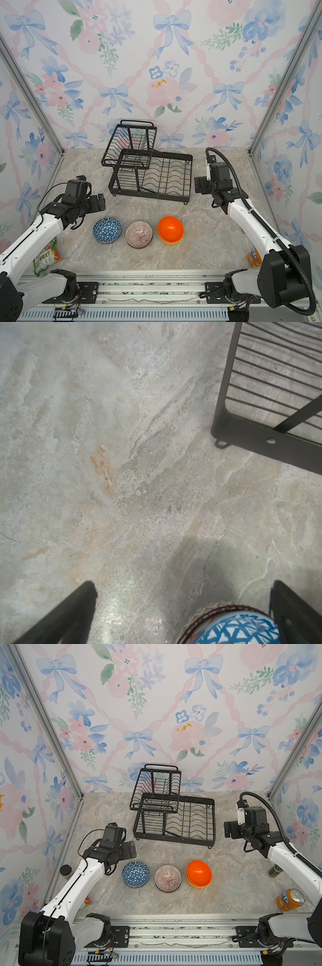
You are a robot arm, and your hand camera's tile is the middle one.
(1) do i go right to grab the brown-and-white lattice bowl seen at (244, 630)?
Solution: yes
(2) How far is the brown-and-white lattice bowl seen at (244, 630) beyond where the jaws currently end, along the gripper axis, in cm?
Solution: roughly 0.8 centimeters
